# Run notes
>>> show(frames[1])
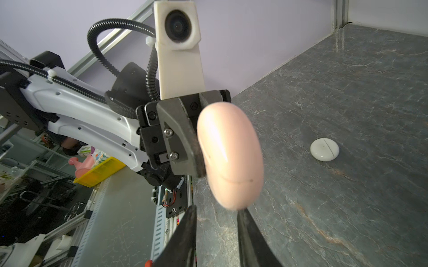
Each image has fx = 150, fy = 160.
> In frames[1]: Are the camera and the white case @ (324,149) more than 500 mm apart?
No
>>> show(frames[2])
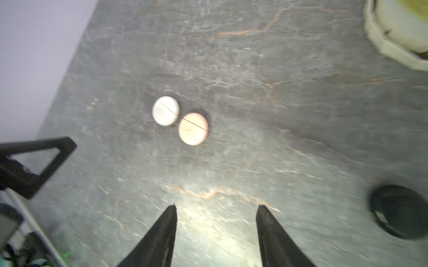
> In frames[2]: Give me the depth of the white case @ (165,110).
261 mm
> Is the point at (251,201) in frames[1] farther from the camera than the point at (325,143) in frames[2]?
No
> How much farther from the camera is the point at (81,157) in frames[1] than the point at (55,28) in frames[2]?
432 mm
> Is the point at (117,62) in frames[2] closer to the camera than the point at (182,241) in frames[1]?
No
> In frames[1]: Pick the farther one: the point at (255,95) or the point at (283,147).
The point at (255,95)
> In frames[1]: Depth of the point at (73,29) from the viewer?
463 mm
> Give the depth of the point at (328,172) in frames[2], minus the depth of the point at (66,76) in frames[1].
-85 mm
